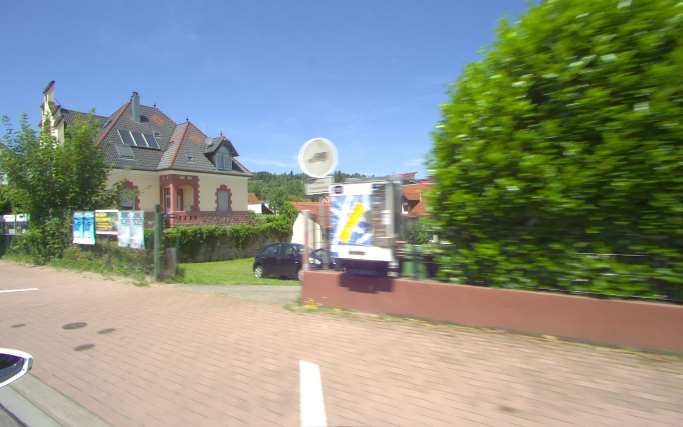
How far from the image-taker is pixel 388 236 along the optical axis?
4.54m

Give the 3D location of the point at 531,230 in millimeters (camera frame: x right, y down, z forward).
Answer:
(2182, 119, 4010)

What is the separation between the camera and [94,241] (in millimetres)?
9485

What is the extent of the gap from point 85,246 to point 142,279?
3.72 m

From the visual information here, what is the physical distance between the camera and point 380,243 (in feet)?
15.1

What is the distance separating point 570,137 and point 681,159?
0.99 m

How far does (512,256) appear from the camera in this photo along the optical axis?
412 cm

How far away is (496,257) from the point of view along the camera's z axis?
4167 mm

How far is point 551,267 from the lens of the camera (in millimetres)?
3912

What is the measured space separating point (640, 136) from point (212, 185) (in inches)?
1385

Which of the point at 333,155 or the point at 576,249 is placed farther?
the point at 333,155

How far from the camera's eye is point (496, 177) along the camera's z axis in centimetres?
418

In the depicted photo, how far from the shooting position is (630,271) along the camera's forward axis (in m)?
3.56

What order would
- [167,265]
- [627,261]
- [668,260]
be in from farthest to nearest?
[167,265]
[627,261]
[668,260]

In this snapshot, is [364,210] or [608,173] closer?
[608,173]

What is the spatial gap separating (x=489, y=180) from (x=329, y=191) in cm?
240

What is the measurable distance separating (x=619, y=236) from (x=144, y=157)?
1413 inches

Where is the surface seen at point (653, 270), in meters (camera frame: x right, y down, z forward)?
(3.15, 0.49, 3.53)

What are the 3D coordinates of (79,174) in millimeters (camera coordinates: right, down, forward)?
(-8954, -1476, 11922)

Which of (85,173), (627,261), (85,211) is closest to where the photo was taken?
(627,261)

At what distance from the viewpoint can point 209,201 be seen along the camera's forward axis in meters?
34.6

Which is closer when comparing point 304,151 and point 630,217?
point 630,217

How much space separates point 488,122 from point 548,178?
0.94 meters
